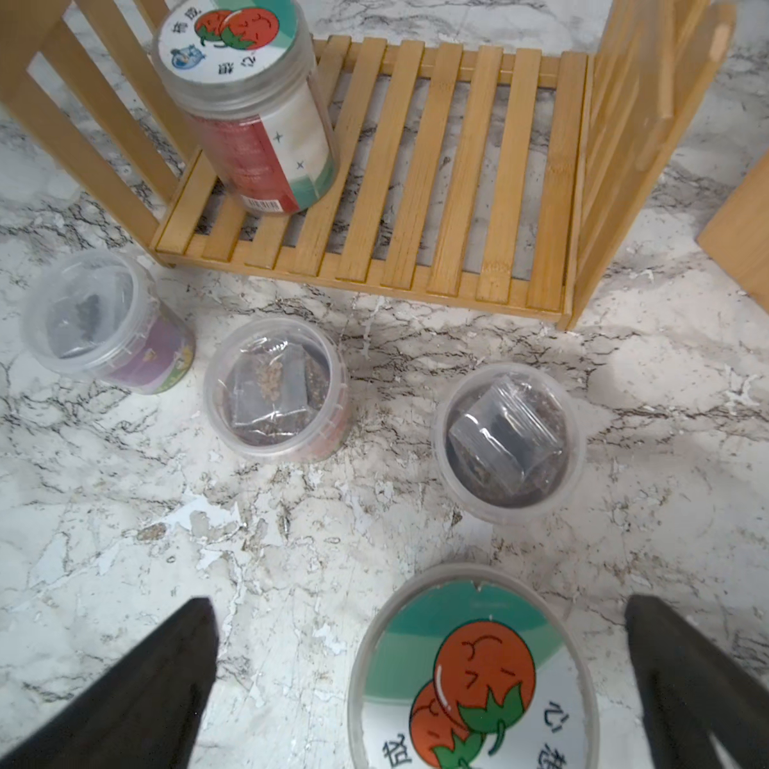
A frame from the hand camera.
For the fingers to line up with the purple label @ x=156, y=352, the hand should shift 15.2 centimeters left.
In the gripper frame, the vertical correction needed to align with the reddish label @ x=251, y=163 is 8.2 centimeters up.
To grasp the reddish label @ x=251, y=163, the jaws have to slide left.
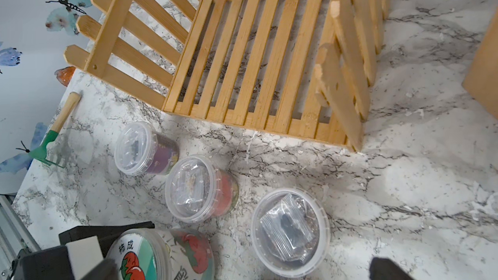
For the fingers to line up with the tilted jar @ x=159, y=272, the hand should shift 6.9 centimeters left.
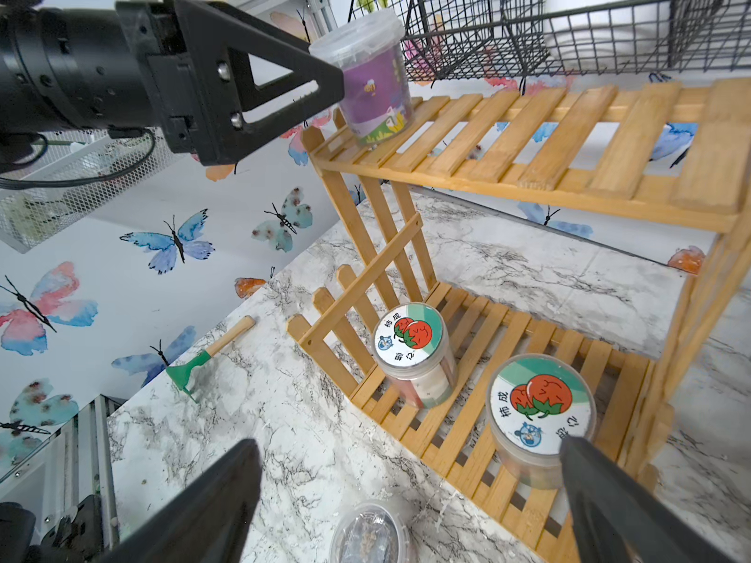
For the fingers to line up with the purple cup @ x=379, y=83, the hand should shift 1.9 centimeters left.
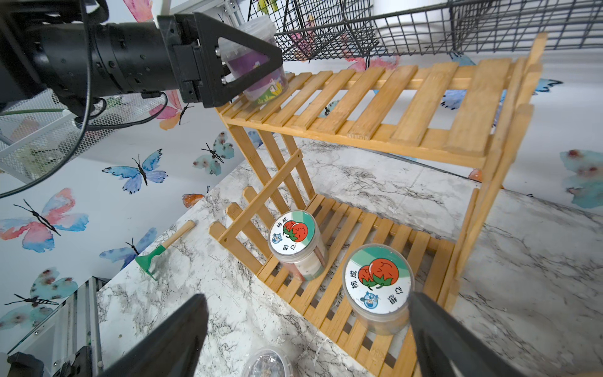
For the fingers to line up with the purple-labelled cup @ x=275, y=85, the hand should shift 3.3 centimeters left.
